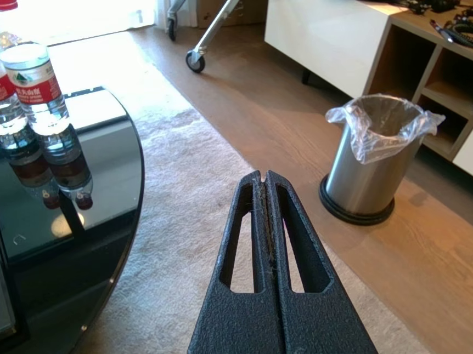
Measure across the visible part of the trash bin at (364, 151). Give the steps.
Physical span ≈ 36.5 cm
Opposite edges: (331, 213), (395, 97)
Apparent span = √((395 − 331)² + (213 − 97)²) = 132 px
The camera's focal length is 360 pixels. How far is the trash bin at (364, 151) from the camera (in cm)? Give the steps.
Distance from the camera = focal length × physical span / apparent span = 360 × 36.5 / 132 = 99.5 cm
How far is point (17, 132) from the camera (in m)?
0.58
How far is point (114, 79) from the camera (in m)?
1.56
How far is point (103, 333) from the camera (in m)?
0.81
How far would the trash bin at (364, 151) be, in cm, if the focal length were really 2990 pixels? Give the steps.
Distance from the camera = focal length × physical span / apparent span = 2990 × 36.5 / 132 = 826.8 cm
